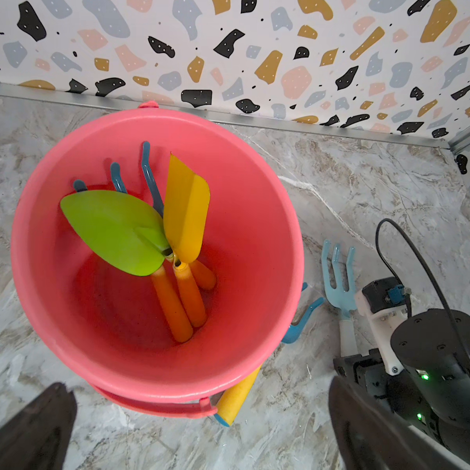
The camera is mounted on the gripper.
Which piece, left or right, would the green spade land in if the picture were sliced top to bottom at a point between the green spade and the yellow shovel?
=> Left
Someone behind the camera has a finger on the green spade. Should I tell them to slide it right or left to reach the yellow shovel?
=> Right
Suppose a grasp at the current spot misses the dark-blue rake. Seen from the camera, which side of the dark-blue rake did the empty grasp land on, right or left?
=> Right
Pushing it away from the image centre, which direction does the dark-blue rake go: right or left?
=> Left
